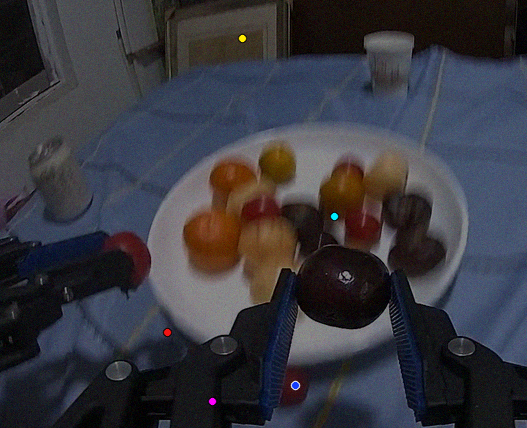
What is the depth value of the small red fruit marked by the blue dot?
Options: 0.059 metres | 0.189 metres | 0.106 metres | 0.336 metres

0.189 metres

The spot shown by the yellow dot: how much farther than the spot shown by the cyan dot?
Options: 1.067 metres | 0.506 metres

1.067 metres

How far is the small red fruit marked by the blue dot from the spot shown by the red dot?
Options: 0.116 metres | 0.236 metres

0.116 metres

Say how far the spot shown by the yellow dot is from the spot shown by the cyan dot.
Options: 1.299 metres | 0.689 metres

1.299 metres

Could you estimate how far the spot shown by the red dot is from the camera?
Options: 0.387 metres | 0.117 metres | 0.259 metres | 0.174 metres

0.259 metres

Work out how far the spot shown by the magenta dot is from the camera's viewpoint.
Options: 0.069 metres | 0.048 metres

0.069 metres

